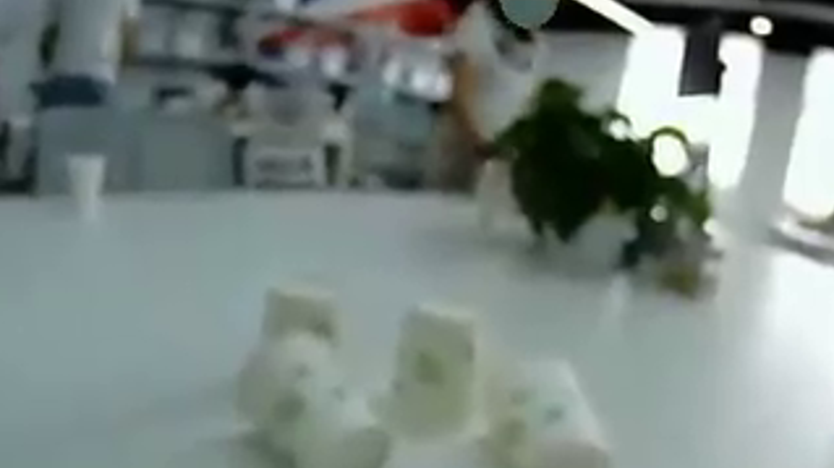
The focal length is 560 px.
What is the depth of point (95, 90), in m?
1.835
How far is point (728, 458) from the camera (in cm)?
40.3
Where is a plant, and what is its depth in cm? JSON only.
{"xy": [576, 160], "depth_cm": 84.0}
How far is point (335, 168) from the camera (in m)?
3.037
